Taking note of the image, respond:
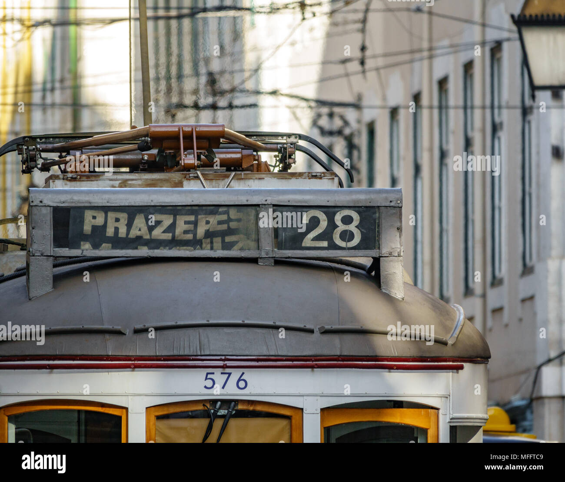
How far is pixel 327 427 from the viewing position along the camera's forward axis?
5695mm

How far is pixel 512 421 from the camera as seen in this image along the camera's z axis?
19250 millimetres

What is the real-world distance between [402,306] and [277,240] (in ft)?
2.63

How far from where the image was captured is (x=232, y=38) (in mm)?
25078

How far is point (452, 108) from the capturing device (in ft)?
76.2

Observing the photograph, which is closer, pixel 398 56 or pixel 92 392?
pixel 92 392

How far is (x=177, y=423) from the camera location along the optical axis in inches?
219

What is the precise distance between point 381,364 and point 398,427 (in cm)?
35

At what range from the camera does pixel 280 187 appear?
22.4ft

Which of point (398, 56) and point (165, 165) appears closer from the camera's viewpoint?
point (165, 165)

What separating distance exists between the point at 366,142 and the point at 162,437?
2488 centimetres

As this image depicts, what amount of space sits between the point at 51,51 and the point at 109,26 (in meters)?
10.5

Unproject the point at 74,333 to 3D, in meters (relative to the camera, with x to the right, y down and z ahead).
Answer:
(-1.09, 0.48, 5.68)

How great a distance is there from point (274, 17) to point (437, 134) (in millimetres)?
6221

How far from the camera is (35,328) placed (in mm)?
5719

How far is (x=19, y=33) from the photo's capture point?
1388 inches

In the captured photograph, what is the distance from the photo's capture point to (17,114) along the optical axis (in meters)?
40.4

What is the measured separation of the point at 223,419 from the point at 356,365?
756 millimetres

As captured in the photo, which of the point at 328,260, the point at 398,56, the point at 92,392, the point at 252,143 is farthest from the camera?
the point at 398,56

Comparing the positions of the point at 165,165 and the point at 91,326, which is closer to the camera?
the point at 91,326

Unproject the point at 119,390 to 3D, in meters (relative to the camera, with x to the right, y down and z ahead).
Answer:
(-0.83, 0.76, 5.55)

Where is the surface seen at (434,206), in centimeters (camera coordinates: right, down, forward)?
(343, -78, 2450)

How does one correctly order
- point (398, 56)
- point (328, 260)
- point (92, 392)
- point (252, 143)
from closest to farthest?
point (92, 392)
point (328, 260)
point (252, 143)
point (398, 56)
